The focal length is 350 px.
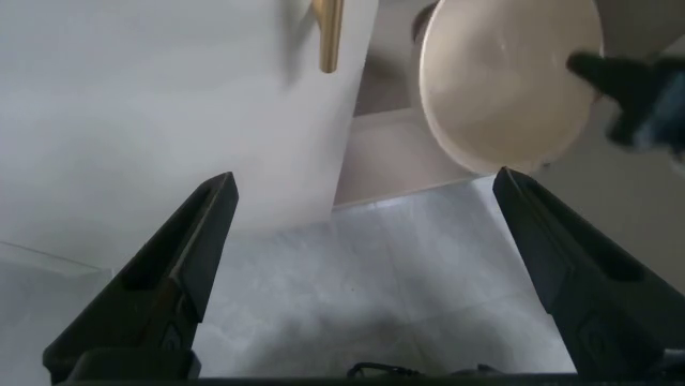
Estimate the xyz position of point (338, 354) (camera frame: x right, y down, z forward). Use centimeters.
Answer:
(-0.6, 29.1, 64.8)

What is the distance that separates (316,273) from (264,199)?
28.7cm

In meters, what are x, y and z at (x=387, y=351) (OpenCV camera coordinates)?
(0.087, 0.291, 0.661)

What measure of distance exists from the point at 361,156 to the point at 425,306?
0.325m

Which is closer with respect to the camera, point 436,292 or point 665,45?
point 665,45

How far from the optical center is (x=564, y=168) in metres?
0.551

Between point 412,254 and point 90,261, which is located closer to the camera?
point 90,261

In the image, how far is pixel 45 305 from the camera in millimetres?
462

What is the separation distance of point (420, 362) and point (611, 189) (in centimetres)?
43.6

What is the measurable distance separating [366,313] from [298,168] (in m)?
0.395

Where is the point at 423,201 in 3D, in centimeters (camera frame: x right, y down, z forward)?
(17.9, 0.8, 77.5)

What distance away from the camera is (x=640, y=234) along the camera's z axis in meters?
0.480

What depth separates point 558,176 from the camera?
56.9 centimetres

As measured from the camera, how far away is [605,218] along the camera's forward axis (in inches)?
20.42

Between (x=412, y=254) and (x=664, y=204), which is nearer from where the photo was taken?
(x=664, y=204)

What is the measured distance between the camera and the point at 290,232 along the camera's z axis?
0.711m

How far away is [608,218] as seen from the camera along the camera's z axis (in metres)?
0.513

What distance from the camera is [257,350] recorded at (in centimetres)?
63.1

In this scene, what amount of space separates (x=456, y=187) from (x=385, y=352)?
387 millimetres

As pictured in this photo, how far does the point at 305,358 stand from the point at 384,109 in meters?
0.482

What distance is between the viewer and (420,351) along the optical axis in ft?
2.194
